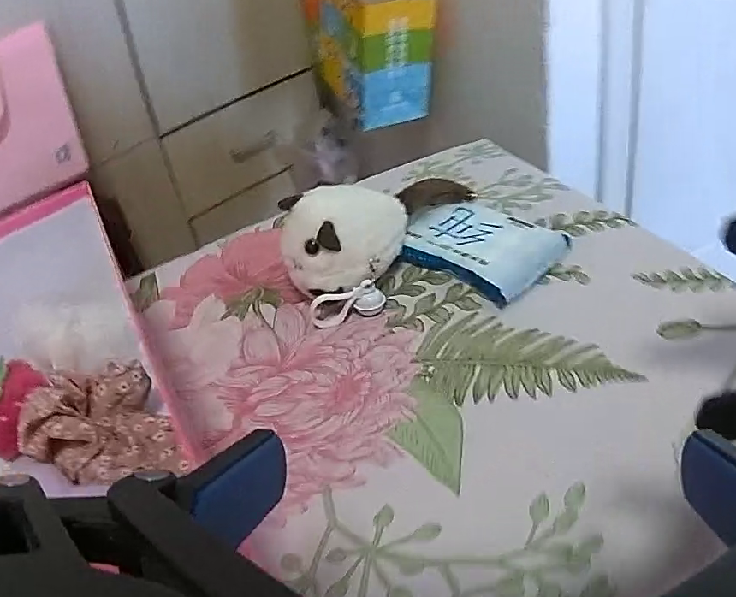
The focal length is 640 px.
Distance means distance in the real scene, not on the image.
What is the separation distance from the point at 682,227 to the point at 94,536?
3.431 feet

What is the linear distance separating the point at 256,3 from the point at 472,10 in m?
0.523

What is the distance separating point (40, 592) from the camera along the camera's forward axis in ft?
0.210

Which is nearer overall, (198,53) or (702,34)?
(702,34)

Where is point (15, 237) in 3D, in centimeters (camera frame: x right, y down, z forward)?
(-24.0, -3.9, 38.3)

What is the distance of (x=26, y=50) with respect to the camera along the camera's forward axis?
2.666 ft

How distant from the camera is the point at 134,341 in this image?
1.318ft

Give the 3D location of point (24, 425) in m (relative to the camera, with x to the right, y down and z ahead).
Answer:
(-0.192, 0.069, 0.311)

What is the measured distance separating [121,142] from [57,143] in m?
0.219

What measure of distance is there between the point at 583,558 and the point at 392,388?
149mm

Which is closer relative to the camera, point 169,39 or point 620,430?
point 620,430

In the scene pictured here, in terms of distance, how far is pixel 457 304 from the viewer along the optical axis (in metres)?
0.411

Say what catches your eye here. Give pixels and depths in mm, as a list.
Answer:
- blue packet [486, 246]: 422 mm
- white plush toy [341, 246]: 398 mm
- tablecloth [513, 376]: 357 mm
- scrunchie [85, 418]: 319 mm

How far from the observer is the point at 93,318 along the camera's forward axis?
0.394 m

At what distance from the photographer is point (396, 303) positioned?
424 millimetres

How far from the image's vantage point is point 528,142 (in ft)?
2.555

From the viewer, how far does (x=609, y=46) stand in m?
0.700

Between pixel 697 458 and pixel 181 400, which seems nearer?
pixel 697 458
